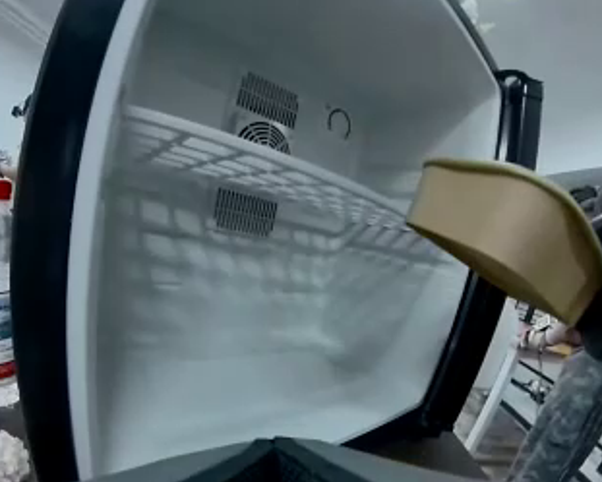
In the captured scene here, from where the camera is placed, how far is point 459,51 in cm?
28.6

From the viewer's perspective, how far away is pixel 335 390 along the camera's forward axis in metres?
0.314

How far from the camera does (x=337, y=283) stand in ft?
1.561

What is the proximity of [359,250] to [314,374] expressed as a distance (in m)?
0.204

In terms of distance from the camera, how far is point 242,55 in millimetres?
341

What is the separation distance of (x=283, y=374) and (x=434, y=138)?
367mm

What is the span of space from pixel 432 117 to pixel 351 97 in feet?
0.406

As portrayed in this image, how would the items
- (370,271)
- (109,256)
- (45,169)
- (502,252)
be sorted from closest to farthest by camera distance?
(45,169) → (502,252) → (109,256) → (370,271)

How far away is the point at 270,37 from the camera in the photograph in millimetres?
326

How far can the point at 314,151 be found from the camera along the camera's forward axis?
0.428 meters

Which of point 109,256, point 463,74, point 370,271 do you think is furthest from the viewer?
point 370,271

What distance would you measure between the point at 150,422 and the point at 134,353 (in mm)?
115

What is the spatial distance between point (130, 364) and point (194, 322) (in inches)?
4.01

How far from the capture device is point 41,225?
0.083 metres

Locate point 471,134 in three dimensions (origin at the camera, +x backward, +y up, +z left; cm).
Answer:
(-34.9, 14.0, -21.5)

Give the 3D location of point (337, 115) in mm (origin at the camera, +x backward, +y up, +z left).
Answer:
(-447, 194, -57)

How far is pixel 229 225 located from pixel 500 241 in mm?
292

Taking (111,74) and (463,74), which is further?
(463,74)

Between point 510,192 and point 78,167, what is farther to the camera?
point 510,192

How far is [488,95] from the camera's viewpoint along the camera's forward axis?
0.334m

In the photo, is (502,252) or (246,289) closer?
(502,252)

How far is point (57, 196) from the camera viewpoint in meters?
0.086

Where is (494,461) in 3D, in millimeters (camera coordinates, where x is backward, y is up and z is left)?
(-1459, -1426, -1369)
